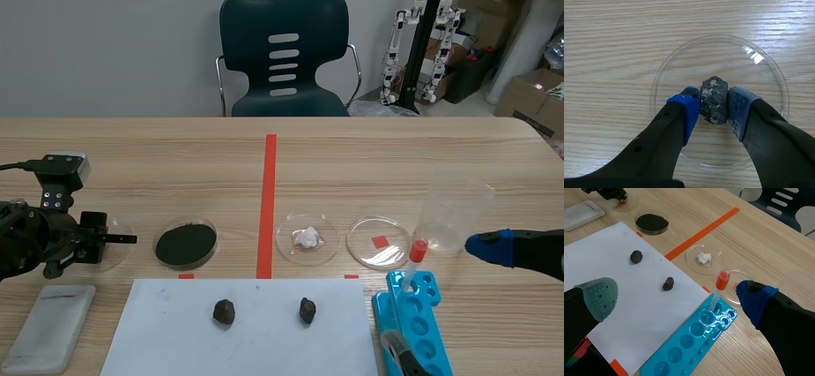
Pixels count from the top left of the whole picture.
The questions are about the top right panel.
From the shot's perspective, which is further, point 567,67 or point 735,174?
point 567,67

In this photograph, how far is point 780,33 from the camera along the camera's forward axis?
12.3 cm

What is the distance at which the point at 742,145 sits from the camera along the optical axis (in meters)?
0.13

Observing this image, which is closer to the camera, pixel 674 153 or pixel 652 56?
pixel 674 153

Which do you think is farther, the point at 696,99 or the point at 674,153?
the point at 696,99

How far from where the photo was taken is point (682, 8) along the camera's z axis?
134 millimetres

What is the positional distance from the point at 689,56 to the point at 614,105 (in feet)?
0.22

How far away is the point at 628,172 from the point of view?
0.07m

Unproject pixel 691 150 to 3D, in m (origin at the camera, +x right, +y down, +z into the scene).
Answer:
(0.002, 0.041, 0.131)

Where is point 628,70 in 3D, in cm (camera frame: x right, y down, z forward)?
(-4.6, -1.8, 14.0)

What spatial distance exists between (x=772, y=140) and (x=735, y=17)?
87 millimetres

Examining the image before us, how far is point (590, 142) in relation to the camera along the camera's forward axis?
143 millimetres

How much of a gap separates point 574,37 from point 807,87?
0.582 ft

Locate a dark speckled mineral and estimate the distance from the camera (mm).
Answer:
[714,98], 133 mm

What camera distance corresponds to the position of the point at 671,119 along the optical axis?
0.319ft

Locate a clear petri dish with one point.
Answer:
(733,59)

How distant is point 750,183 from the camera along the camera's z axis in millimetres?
124

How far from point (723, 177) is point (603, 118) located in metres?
0.10

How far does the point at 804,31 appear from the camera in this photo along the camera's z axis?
0.396ft
